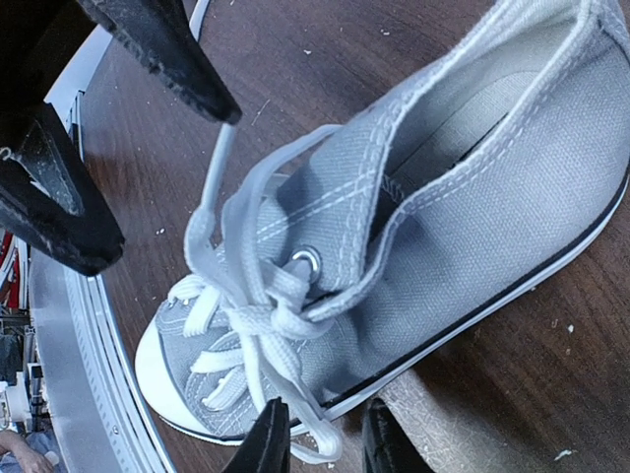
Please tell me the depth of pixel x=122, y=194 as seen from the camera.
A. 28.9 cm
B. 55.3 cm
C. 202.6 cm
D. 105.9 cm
A
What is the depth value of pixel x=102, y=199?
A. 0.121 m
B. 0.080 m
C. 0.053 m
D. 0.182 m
B
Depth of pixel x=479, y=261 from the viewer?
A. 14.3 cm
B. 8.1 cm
B
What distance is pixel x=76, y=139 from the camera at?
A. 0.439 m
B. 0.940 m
A
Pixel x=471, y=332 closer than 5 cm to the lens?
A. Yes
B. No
B
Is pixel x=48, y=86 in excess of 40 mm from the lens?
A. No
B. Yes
B
